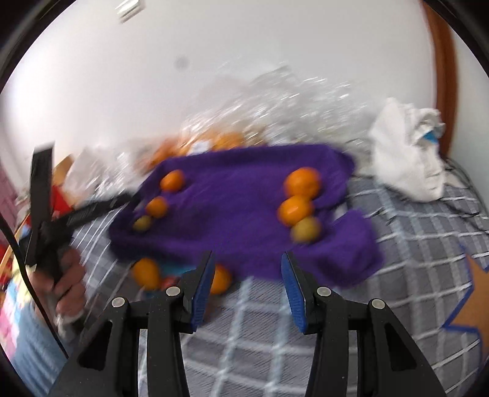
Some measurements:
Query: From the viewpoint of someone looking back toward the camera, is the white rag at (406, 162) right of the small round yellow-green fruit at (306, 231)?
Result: no
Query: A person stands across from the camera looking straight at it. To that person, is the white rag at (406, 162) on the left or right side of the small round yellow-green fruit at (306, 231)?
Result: left
